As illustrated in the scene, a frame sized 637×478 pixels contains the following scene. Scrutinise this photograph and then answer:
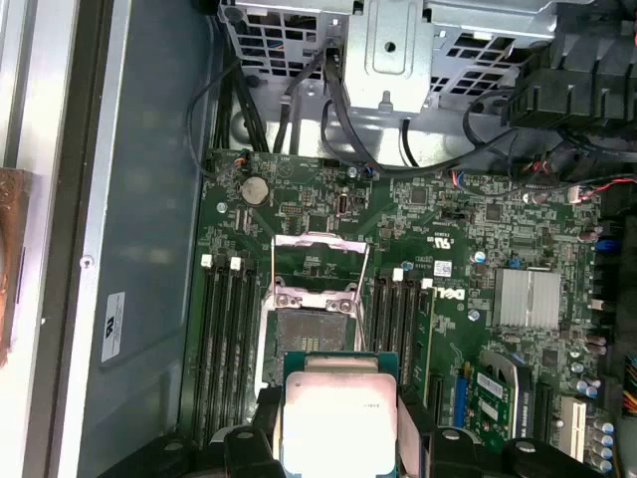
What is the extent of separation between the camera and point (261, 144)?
0.308 metres

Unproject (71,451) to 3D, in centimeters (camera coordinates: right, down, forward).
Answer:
(-8.8, 7.5, 14.0)

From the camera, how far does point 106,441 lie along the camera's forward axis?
18.5 centimetres

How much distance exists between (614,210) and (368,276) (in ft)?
0.620

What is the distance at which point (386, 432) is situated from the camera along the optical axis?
0.482 feet

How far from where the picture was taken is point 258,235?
0.294 metres

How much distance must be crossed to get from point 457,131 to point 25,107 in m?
0.348

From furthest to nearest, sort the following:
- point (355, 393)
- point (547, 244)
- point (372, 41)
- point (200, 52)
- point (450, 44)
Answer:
point (547, 244), point (200, 52), point (450, 44), point (372, 41), point (355, 393)

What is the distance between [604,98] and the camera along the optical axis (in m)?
0.228

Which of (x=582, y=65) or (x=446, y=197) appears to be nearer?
(x=582, y=65)

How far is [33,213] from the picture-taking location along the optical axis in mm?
311

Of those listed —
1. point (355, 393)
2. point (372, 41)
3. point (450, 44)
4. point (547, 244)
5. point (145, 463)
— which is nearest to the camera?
point (145, 463)

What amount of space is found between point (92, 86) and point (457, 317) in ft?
0.873

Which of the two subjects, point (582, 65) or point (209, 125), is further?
point (209, 125)

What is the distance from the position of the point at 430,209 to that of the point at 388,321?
0.089 metres

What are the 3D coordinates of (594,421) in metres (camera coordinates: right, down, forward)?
(0.208, 0.133, 0.292)

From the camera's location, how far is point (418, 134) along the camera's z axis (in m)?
0.314

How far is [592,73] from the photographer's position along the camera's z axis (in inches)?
8.98

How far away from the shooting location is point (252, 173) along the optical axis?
0.296 m

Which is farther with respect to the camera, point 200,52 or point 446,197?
point 446,197

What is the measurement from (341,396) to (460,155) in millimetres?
210

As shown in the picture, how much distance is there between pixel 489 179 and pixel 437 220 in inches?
2.02

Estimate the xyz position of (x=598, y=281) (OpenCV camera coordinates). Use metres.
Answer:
(0.213, 0.029, 0.295)
